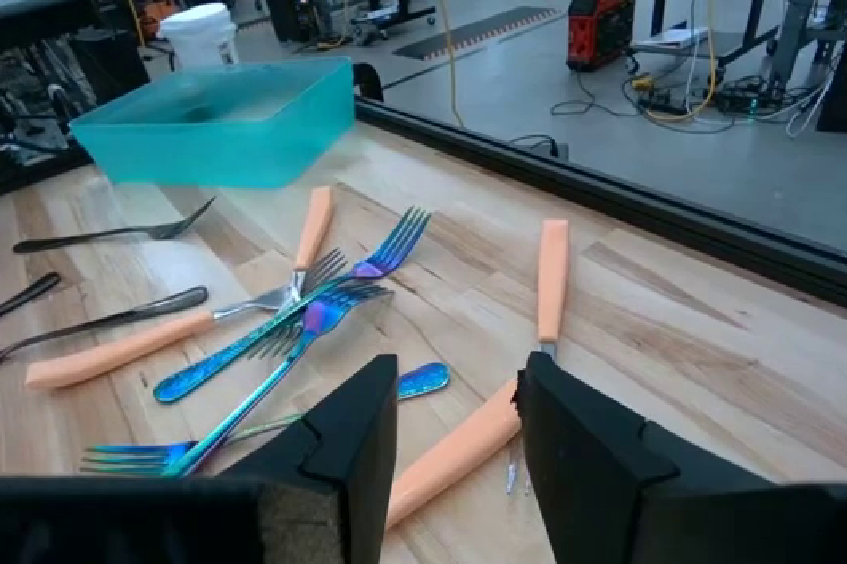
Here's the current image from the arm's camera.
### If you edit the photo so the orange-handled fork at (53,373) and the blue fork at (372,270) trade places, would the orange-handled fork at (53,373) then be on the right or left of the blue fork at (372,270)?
right

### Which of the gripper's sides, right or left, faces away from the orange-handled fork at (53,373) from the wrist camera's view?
right

